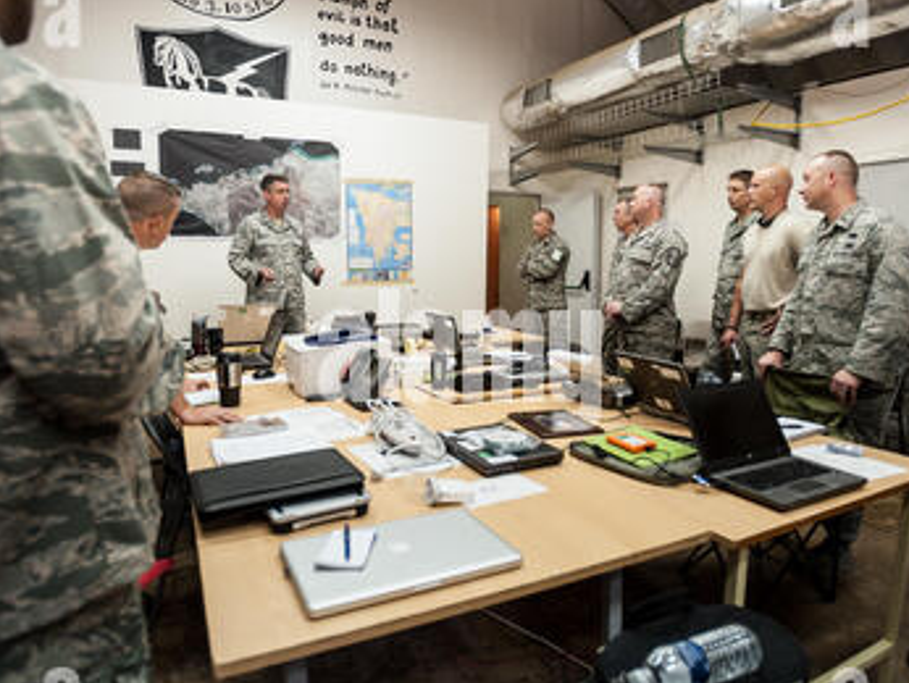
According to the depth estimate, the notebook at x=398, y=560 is 1074 millimeters from the camera.
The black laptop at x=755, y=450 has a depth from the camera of 1487 millimeters.
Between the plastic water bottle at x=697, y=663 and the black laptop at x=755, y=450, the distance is 643 millimeters.
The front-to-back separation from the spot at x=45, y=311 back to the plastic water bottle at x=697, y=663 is 226 millimeters.
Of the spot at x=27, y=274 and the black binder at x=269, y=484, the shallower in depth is the spot at x=27, y=274.
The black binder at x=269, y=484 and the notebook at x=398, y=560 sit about 311 millimeters from each other.
